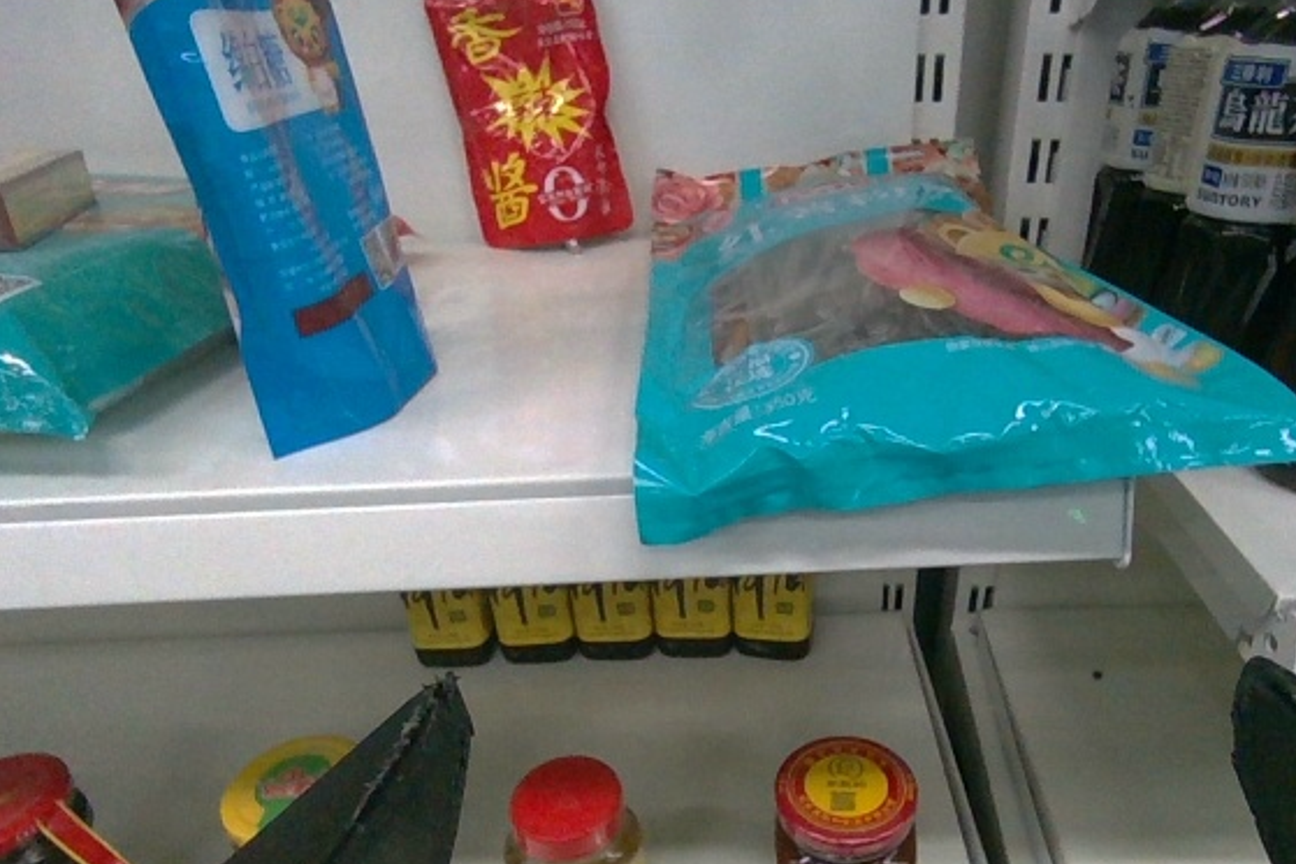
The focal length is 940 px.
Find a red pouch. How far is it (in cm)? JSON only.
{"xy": [515, 26], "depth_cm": 53.4}
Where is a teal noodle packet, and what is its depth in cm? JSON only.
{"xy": [226, 12], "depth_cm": 28.3}
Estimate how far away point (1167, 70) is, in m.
0.477
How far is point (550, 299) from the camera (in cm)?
48.8
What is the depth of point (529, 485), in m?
0.311
